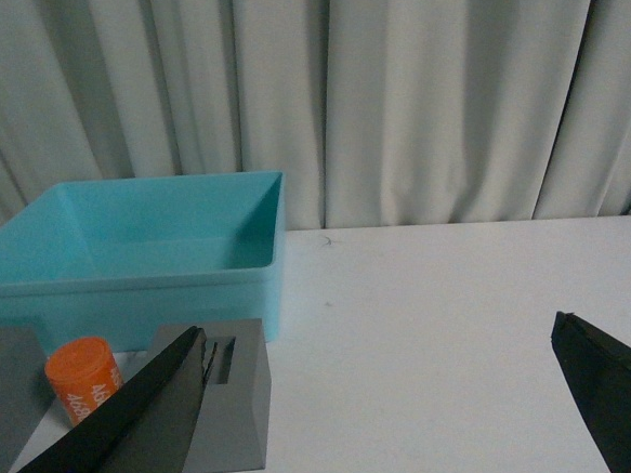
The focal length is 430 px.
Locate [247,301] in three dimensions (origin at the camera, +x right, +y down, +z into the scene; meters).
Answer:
(-0.066, 0.063, 0.423)

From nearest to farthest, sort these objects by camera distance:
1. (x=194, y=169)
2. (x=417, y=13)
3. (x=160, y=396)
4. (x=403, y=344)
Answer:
(x=160, y=396) → (x=403, y=344) → (x=417, y=13) → (x=194, y=169)

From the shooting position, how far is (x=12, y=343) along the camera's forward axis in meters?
0.36

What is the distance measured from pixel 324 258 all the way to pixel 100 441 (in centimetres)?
52.9

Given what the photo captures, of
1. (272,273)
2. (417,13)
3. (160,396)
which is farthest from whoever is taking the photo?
(417,13)

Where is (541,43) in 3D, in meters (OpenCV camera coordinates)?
(0.273, -0.233, 0.507)

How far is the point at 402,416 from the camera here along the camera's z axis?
38.1cm

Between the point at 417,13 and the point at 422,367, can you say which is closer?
the point at 422,367

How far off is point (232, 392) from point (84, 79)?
45.8 cm

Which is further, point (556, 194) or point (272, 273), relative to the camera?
point (556, 194)

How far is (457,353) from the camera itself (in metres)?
0.44

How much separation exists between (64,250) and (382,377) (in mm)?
452

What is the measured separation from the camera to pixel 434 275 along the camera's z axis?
55.2cm

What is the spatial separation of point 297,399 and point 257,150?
1.074 ft

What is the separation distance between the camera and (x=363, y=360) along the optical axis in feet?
1.43

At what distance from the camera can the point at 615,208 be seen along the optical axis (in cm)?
66.0

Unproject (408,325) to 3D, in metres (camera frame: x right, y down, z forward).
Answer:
(0.104, 0.099, 0.478)

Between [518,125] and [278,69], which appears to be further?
[518,125]

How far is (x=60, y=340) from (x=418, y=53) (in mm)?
509

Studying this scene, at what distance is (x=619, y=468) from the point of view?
0.08 metres

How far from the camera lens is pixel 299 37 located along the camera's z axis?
0.51 meters

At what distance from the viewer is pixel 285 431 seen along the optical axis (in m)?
0.37

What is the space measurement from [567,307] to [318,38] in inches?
17.01
